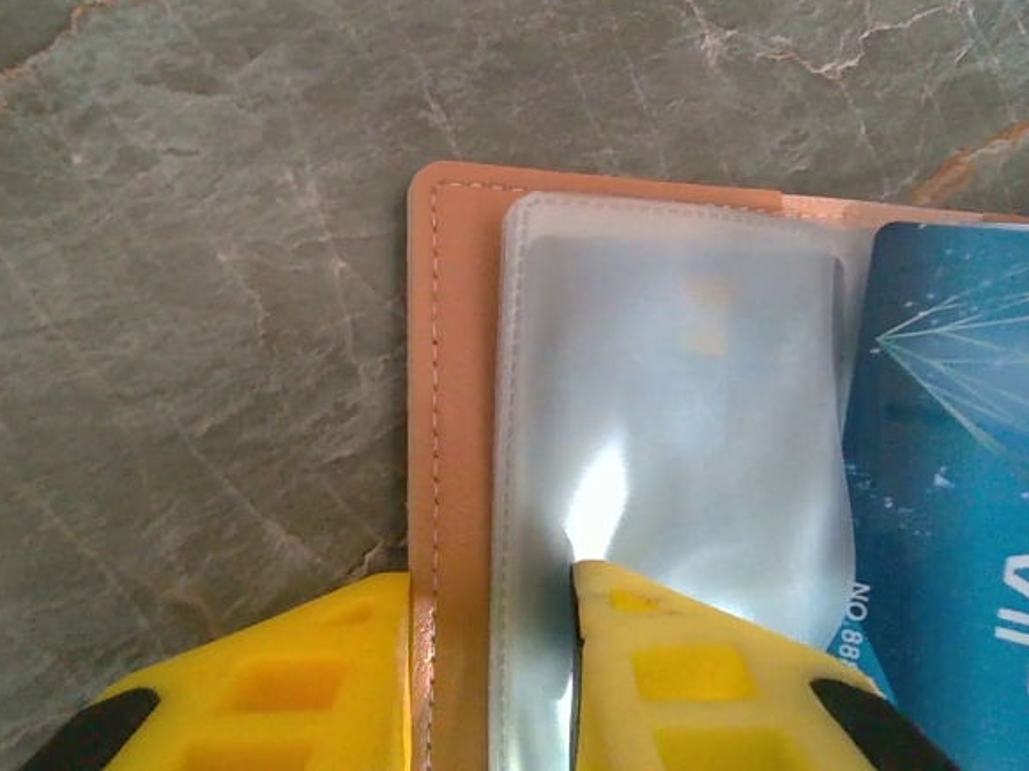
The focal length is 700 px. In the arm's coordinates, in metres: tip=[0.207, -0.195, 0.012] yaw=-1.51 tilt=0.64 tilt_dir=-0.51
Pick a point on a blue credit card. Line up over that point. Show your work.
Blue credit card: pixel (955, 434)
Spot straight below the gripper: (502, 605)
Gap right in the picture ≈ 0.060 m
Gap up in the picture ≈ 0.022 m
Picture right, in the arm's axes = (cos(yaw), sin(yaw)) = (cos(-1.51), sin(-1.51)) = (0.061, -0.998)
Picture up, in the arm's axes = (-sin(yaw), cos(yaw)) = (0.998, 0.061)
Move = gap right × picture right + gap up × picture up = 0.060 × (0.061, -0.998) + 0.022 × (0.998, 0.061) = (0.026, -0.059) m
New position = tip + move = (0.207, -0.195) + (0.026, -0.059) = (0.233, -0.254) m
Length of the move = √(0.026² + (-0.059)²) = 0.064 m
Lined up to begin with (within 0.02 m)? 0.064 ≥ 0.02, so no
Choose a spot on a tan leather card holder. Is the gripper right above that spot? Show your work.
Tan leather card holder: pixel (457, 200)
Spot straight below the gripper: (502, 605)
Gap right in the picture ≈ -0.005 m
Gap up in the picture ≈ 0.056 m
Picture right, in the arm's axes = (cos(yaw), sin(yaw)) = (cos(-1.51), sin(-1.51)) = (0.061, -0.998)
Picture up, in the arm's axes = (-sin(yaw), cos(yaw)) = (0.998, 0.061)
Move = gap right × picture right + gap up × picture up = -0.005 × (0.061, -0.998) + 0.056 × (0.998, 0.061) = (0.056, 0.008) m
New position = tip + move = (0.207, -0.195) + (0.056, 0.008) = (0.263, -0.187) m
Length of the move = √(0.056² + 0.008²) = 0.057 m
Lined up (within 0.02 m)? 0.057 ≥ 0.02, so no
